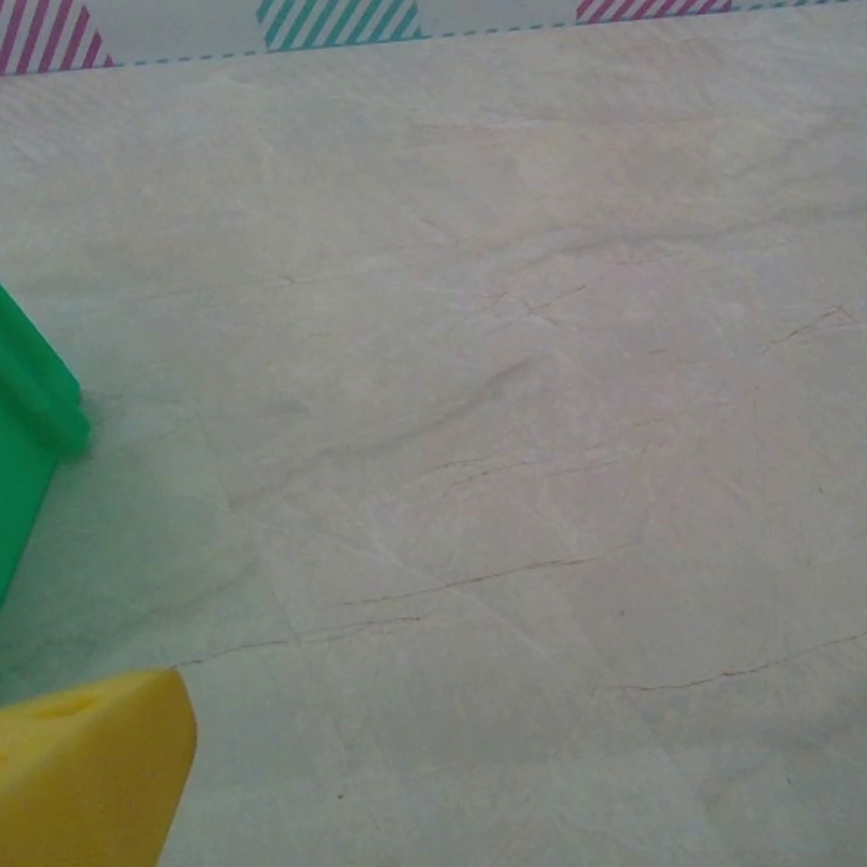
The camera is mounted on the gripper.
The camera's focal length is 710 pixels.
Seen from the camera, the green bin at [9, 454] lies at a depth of 17.9 centimeters.
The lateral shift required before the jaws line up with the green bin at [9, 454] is 13.5 centimeters to the left.
